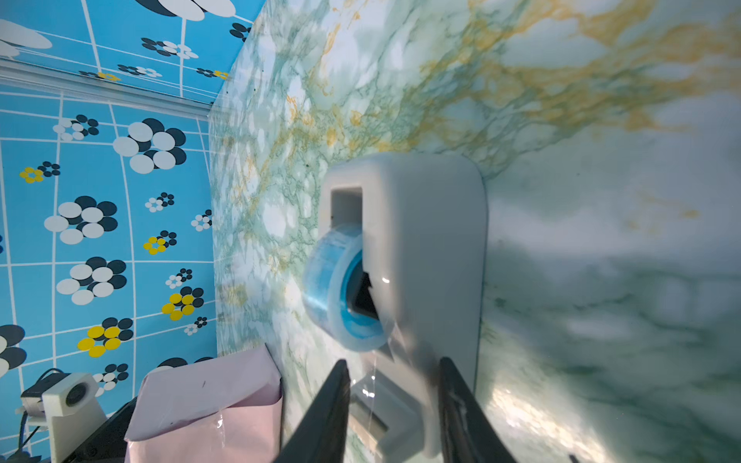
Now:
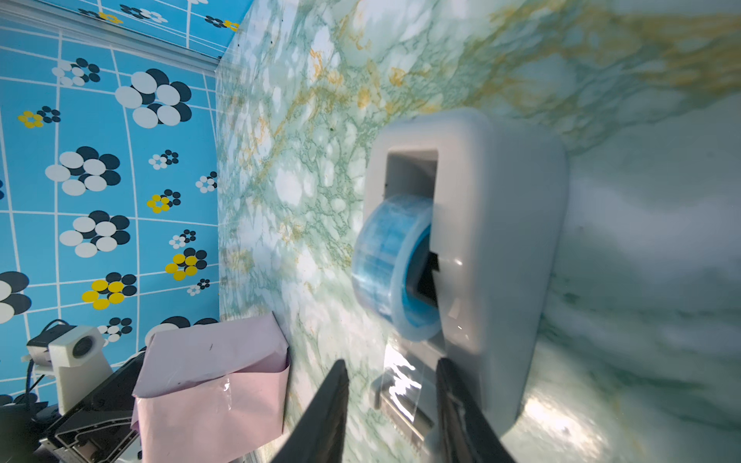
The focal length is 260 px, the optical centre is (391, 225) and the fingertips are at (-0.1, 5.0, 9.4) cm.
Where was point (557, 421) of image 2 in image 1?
[502, 417]
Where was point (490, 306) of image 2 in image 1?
[419, 314]
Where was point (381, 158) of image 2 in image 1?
[327, 195]
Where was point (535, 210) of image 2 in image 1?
[453, 229]
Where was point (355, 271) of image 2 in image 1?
[305, 294]
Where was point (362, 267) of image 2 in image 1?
[309, 290]
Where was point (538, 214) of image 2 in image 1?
[457, 232]
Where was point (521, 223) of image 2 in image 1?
[440, 242]
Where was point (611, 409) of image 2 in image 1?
[540, 400]
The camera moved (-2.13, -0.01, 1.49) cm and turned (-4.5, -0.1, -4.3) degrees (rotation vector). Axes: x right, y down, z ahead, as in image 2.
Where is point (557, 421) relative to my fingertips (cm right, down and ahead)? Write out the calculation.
Match in image 1: (502, 417)
Lens distortion: small
With the camera's turn undone = (502, 417) rotated by (4.5, 0.1, 4.3) degrees = (483, 394)
Disparity in x = 483 - 557 = -74 px
Pixels from centre = 483 - 391 = 92 px
Depth = (focal length × move right - pixels from centre × move ahead) / disparity = (260 × (-2.13) - 92 × 1.49) / (-74) = (-553.8 - 137.08) / (-74) = -690.88 / (-74) = 9.3 cm
Right of the camera ≈ 6.0 cm
Down from the camera ≈ 6.7 cm
From the fingertips = (right, down, depth) - fingertips = (6.0, 6.7, 9.3) - (-0.1, 5.0, 9.4) = (6.1, 1.7, -0.1) cm
Is that point where the fingertips would close? no
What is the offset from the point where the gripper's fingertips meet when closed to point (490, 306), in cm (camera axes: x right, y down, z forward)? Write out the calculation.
Match in image 1: (419, 314)
Lens distortion: small
With the camera's turn undone = (419, 314) rotated by (4.5, 0.1, 4.3) degrees = (413, 294)
Disparity in x = 413 - 490 = -77 px
Pixels from centre = 413 - 391 = 22 px
Depth = (focal length × move right - pixels from centre × move ahead) / disparity = (260 × (-2.13) - 22 × 1.49) / (-77) = (-553.8 - 32.78) / (-77) = -586.58 / (-77) = 7.6 cm
Right of the camera ≈ 2.9 cm
Down from the camera ≈ 2.2 cm
From the fingertips = (right, down, depth) - fingertips = (2.9, 2.2, 7.6) - (-0.1, 5.0, 9.4) = (3.0, -2.8, -1.8) cm
Is that point where the fingertips would close? no
